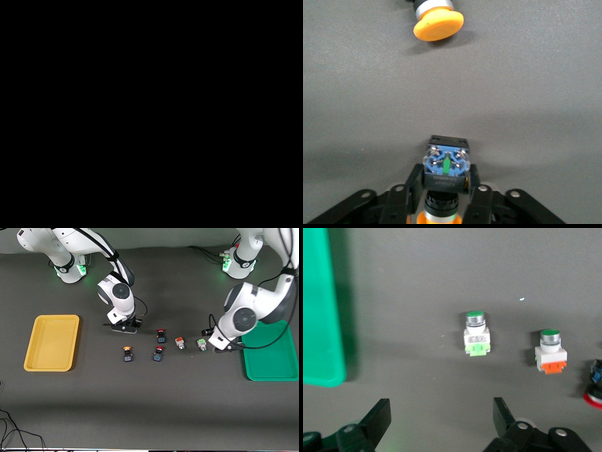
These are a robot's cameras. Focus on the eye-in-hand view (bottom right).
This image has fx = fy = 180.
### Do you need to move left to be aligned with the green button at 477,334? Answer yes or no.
No.

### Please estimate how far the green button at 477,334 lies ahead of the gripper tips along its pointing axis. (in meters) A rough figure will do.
Around 0.10 m.

